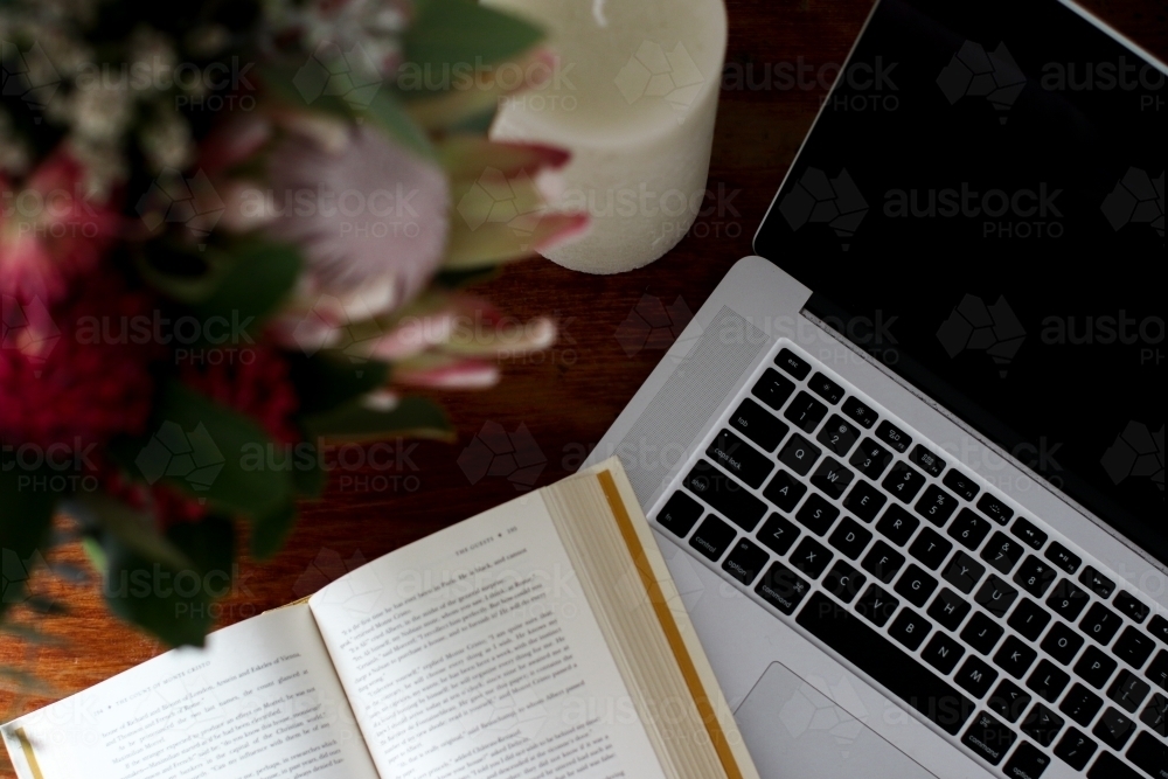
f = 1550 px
Input: Quick one: depth of the shift key located at 725,495? In centimetres, please. Format: JSON
Output: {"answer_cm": 73.9}
Input: camera to the green leaf located at 381,422 distance pls
In centimetres, please. Format: JSON
Output: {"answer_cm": 54.3}
Input: What's the range from the camera to point 611,324? In centimetres, please. Format: JSON
Output: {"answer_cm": 77.2}
Input: Please tell me the depth of point 1167,400 as seen from the camera. In centimetres, please. Format: JSON
Output: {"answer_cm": 71.0}
Input: Judge whether the spacebar key located at 887,662 lies more than 48 cm away from the camera. Format: JSON
Output: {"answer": true}
Input: For this image, determine the depth of point 776,276. In centimetres, please. Format: JSON
Output: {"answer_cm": 75.3}
Input: how far is it the shift key located at 725,495 to the spacebar key located at 887,662
In centimetres, please. Format: JSON
Output: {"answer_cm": 10.9}
Input: Does point 927,522 sit beyond the 140 cm mark from the camera? Format: JSON
Output: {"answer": false}
